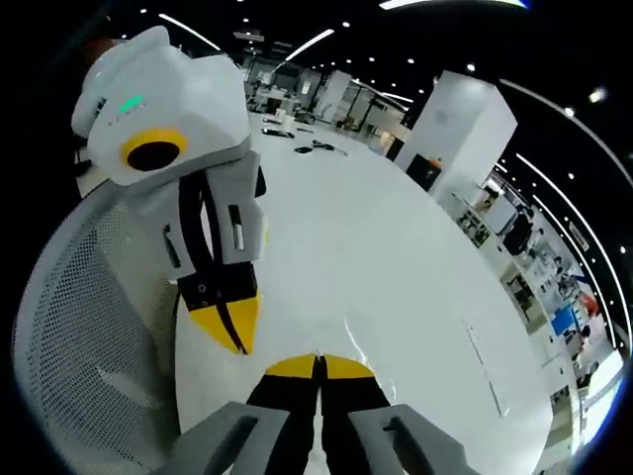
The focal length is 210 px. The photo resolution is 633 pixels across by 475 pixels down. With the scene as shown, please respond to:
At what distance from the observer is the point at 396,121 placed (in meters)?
4.67

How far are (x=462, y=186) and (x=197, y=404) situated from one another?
313.0 cm

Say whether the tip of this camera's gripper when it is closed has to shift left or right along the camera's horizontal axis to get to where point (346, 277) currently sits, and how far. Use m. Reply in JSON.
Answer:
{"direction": "right", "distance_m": 0.043}

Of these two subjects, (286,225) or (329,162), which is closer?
(286,225)

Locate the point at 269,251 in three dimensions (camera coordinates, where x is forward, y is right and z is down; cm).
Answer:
(35.7, -8.2, -0.8)

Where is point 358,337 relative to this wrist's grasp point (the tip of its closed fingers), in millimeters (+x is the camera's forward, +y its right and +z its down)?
(173, 52, 70)

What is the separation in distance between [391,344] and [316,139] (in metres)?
1.16

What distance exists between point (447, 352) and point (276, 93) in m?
5.30

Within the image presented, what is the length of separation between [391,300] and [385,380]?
0.17 m

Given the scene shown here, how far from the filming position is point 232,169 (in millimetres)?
106

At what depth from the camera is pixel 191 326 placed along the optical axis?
0.22 metres

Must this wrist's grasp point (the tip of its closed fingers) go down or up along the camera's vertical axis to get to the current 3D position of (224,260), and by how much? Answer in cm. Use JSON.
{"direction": "up", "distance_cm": 5.3}

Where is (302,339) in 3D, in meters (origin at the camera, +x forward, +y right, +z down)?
(0.267, -0.020, 0.113)

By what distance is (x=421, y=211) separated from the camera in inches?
34.41

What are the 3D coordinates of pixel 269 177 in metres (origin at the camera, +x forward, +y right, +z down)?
(0.544, -0.133, -0.219)

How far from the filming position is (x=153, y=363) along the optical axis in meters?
0.16

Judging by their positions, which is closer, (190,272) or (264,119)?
(190,272)

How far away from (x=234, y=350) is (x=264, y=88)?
5.77 meters

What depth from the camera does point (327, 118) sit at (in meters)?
5.33

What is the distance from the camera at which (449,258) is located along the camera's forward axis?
2.108ft

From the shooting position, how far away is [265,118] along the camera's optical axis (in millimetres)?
1160

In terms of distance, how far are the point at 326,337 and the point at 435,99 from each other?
3.33 metres

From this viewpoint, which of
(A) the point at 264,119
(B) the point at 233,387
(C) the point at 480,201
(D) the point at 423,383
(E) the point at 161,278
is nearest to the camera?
(B) the point at 233,387

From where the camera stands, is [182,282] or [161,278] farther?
[161,278]

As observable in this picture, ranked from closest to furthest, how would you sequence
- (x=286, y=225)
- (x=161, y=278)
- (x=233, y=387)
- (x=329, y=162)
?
(x=233, y=387)
(x=161, y=278)
(x=286, y=225)
(x=329, y=162)

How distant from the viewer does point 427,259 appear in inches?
22.19

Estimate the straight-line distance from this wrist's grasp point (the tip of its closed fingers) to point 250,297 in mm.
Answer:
62
